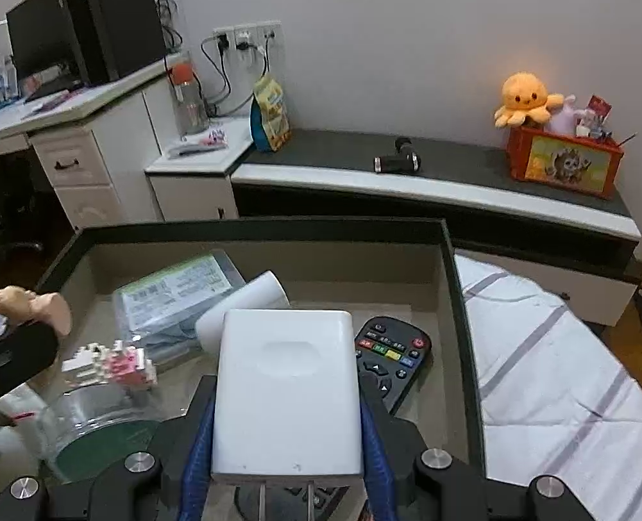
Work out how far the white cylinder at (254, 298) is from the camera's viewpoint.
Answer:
0.21 m
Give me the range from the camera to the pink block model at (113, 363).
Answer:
0.20 m
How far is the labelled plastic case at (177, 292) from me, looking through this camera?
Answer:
0.25 m
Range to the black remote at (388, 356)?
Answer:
0.22 m
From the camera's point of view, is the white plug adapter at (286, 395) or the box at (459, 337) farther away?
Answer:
The box
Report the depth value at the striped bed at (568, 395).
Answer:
0.20 m
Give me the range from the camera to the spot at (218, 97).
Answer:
1.31 m
